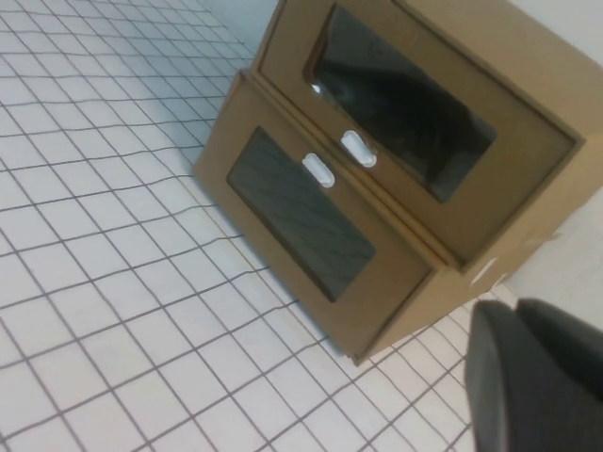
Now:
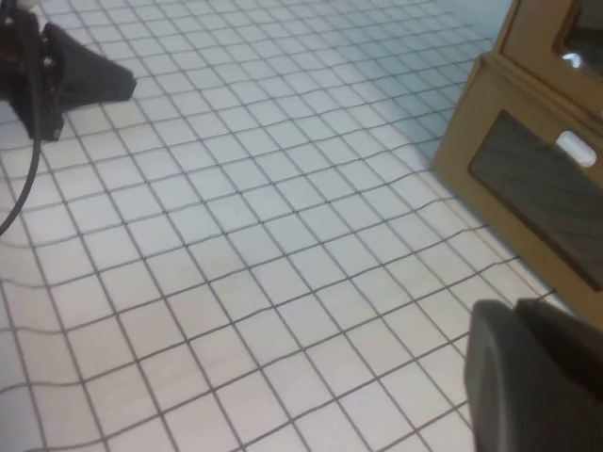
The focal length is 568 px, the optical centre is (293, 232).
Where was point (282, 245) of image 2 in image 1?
[13, 240]
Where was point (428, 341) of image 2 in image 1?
[171, 349]
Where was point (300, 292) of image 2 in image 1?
[29, 295]
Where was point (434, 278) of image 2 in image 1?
[186, 284]
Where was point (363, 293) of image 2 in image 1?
[106, 298]
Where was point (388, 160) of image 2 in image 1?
[148, 161]
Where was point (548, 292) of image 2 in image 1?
[292, 301]
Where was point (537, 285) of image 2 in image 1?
[282, 294]
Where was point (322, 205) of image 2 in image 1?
[68, 200]
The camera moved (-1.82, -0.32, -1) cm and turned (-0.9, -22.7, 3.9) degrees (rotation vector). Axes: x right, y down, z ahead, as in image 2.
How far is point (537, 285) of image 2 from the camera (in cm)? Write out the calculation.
In image 1: (282, 294)
Lens distortion: small
With the camera's turn undone = (282, 294) rotated by (0.9, 22.7, -3.9) degrees = (522, 282)
Shift in x = 522 - 537 = -15 px
Pixels from centre = 522 - 293 = 229 px
Depth = (focal length * move right - pixels from centre * move ahead) / shift = (568 * (-1.82) - 229 * (-1)) / (-15) = (-1033.76 - (-229)) / (-15) = -804.76 / (-15) = 53.7 cm
